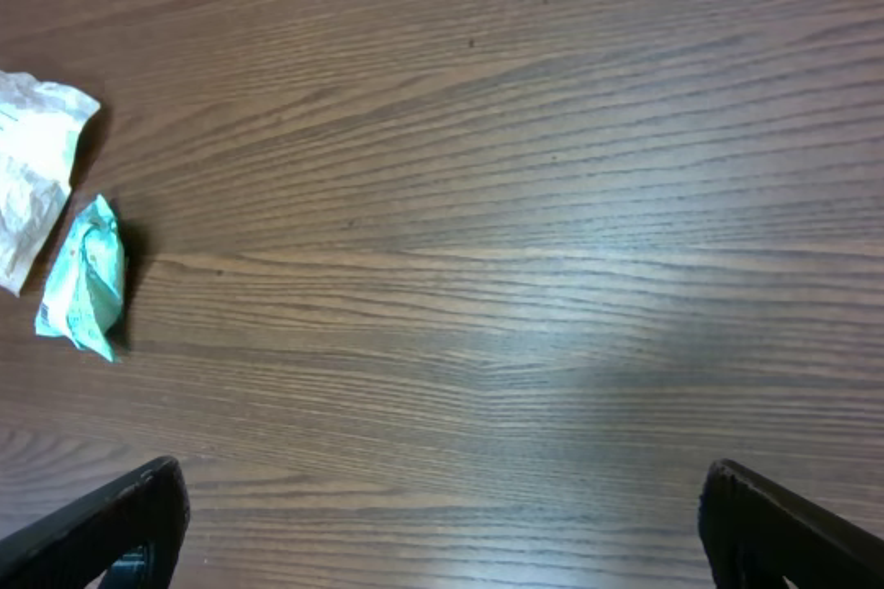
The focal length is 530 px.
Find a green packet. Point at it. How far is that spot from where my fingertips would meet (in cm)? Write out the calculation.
Where the fingertips would meet: at (439, 487), depth ≈ 9.5 cm
Green packet: at (79, 310), depth ≈ 41.5 cm
Ahead = object depth - fingertip depth = 41.5 - 9.5 = 32.0 cm
Right of the fingertips ≈ -28.4 cm
Down from the fingertips ≈ -2.1 cm
Straight-line distance = √(ahead² + right² + down²) = √(32.0² + (-28.4)² + (-2.1)²) = 42.8 cm
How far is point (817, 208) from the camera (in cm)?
28.5
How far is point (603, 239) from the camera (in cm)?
32.2
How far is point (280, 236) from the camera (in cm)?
39.9
